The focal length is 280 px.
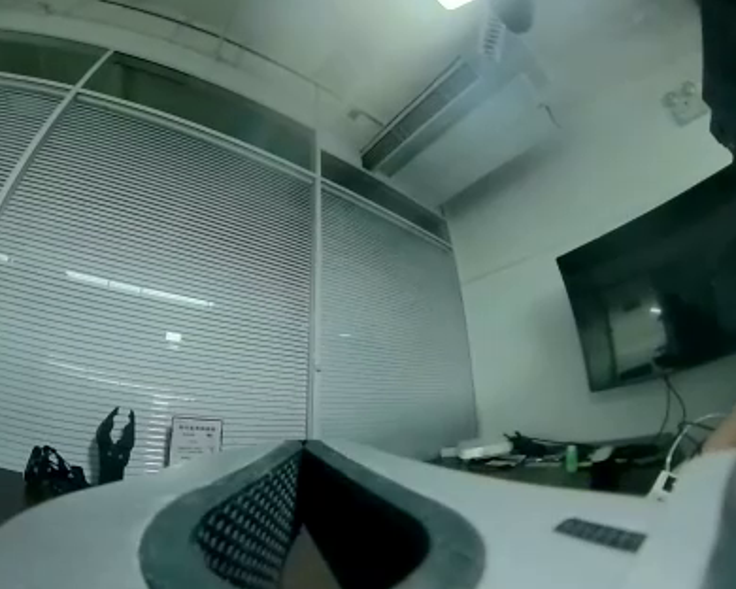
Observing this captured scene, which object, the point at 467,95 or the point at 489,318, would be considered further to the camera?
the point at 489,318

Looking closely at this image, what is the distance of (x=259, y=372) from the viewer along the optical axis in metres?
0.980

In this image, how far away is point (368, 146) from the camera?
193.2 centimetres

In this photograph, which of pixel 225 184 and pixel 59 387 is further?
pixel 225 184

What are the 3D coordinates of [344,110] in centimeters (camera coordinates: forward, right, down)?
(188.6, -12.2, -134.6)

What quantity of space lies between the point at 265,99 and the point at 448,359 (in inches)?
78.88

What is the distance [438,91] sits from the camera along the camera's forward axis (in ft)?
4.982

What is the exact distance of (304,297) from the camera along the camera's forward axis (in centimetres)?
123.2

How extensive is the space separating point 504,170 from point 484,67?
3.387 feet

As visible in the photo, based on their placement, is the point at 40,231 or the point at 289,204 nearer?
the point at 40,231

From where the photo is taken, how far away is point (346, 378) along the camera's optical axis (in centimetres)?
124.5

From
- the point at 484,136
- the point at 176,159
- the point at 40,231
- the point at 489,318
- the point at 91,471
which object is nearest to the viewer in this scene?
the point at 91,471

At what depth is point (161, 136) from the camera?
0.951m

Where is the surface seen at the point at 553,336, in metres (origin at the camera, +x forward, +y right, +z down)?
(1.668, 1.148, 0.250)

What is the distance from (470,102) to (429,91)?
0.832 feet

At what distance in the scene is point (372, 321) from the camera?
1.467 metres

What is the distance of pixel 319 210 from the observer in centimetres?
144.0

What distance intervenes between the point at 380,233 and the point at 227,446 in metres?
1.413

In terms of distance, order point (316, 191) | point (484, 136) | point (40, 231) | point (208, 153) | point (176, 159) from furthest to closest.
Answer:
1. point (484, 136)
2. point (316, 191)
3. point (208, 153)
4. point (176, 159)
5. point (40, 231)

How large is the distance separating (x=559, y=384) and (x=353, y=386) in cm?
124.8

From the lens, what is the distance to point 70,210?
63.0 centimetres

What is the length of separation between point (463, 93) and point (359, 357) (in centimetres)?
158.1

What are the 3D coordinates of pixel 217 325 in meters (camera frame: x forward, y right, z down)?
(0.919, -0.532, 0.114)
